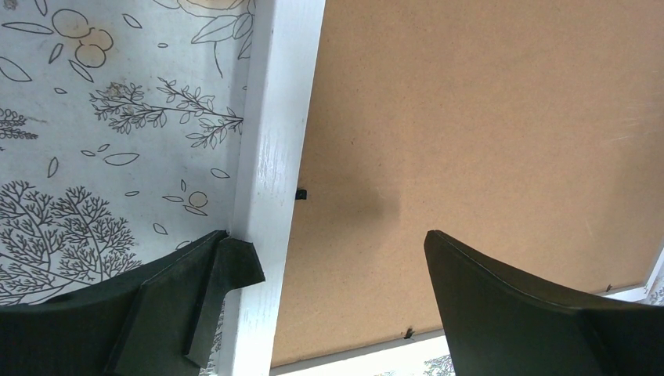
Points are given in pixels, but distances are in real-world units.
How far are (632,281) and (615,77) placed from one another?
0.729 ft

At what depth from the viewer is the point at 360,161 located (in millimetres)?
164

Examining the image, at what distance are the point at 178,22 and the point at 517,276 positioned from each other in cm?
13.7

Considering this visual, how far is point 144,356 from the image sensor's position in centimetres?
7.9

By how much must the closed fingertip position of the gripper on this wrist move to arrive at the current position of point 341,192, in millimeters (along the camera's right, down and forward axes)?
(6, -18, 16)

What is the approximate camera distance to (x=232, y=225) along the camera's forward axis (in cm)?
14.8

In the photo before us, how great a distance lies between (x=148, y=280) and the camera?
86 millimetres

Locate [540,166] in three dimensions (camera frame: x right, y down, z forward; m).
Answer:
(0.132, -0.016, 0.214)

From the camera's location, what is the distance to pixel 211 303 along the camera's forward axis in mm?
122

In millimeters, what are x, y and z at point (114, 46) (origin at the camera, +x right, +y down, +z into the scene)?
(-75, -49, 113)

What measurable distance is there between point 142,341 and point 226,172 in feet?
0.258

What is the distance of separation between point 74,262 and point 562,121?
0.266 meters

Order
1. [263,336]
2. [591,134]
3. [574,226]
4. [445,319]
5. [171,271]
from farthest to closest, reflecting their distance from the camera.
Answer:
[574,226] → [591,134] → [263,336] → [445,319] → [171,271]

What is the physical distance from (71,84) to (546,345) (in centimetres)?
15.2

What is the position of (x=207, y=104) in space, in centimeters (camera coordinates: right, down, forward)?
(-5.0, -3.4, 13.2)

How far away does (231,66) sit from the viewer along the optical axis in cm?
13.2

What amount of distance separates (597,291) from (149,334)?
0.364 m

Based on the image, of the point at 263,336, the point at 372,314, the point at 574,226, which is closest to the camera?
the point at 263,336

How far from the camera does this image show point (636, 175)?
0.872 feet

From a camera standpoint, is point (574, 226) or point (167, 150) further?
point (574, 226)

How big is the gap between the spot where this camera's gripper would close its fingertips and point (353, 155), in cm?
4.0

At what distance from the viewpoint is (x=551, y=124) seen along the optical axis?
0.205 m

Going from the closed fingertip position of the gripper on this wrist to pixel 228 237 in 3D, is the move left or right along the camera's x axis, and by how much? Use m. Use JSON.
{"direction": "left", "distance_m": 0.041}

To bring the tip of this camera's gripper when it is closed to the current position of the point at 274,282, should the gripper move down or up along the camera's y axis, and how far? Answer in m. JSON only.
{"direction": "down", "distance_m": 0.022}

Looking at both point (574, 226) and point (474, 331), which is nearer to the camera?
point (474, 331)

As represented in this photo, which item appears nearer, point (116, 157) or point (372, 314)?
point (116, 157)

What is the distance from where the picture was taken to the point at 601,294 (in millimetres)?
306
